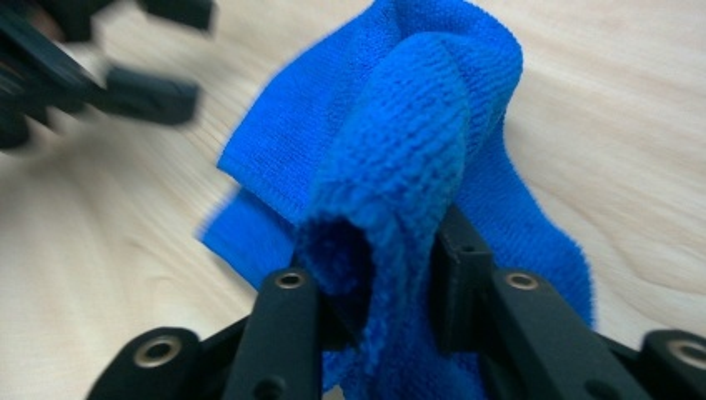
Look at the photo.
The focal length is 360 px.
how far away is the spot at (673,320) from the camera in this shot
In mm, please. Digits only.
107
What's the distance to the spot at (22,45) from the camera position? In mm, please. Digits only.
140
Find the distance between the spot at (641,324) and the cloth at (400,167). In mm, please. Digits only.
95
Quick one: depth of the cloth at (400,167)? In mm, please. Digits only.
76
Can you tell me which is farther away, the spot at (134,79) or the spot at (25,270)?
spot at (25,270)
